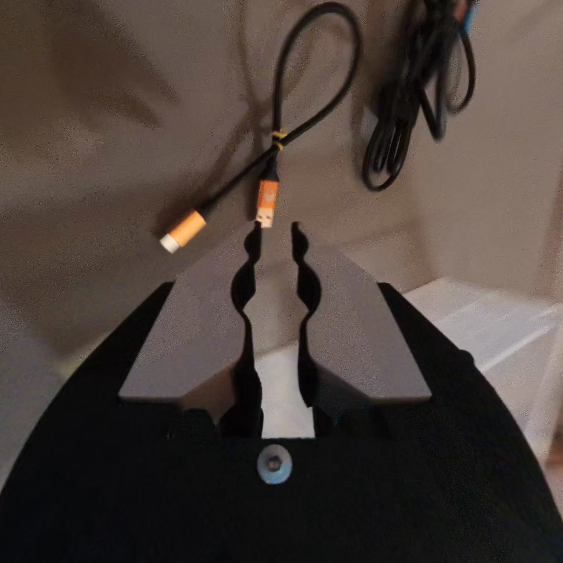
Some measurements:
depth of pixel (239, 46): 15.6 cm
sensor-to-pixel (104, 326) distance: 17.9 cm
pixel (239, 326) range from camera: 8.2 cm
